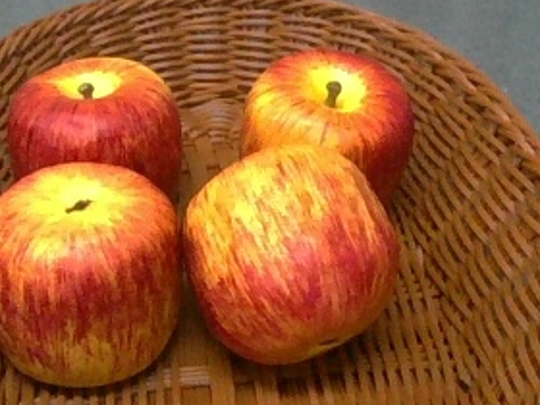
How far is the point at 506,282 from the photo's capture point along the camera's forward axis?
0.283 metres

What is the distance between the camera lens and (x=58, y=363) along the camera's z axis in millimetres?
240

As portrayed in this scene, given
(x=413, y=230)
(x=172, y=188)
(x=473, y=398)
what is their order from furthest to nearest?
(x=413, y=230) > (x=172, y=188) > (x=473, y=398)

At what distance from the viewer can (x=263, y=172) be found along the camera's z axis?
0.243 metres

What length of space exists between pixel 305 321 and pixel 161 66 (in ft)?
0.690

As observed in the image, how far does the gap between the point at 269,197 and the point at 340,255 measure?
0.027 m

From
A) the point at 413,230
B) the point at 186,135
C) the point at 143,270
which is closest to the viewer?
the point at 143,270

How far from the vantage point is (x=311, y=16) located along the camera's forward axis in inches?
15.67

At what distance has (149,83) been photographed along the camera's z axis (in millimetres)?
305

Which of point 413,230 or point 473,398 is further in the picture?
point 413,230

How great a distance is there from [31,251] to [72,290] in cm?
1.7

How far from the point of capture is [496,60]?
513 millimetres

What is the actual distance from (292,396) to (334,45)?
19.6 cm

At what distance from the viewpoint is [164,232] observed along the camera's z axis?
0.242m

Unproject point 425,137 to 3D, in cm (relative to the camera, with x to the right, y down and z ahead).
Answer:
(6.9, -3.0, 35.4)

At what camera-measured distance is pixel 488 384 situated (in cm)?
26.8

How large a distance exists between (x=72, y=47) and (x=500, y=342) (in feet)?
0.781

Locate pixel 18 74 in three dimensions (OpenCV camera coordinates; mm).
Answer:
(-118, -60, 348)

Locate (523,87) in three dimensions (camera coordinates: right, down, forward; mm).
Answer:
(156, -72, 484)

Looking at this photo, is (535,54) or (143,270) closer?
(143,270)

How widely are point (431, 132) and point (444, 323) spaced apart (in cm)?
9.1

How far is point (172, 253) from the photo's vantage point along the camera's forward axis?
245mm

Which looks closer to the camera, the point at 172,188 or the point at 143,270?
the point at 143,270
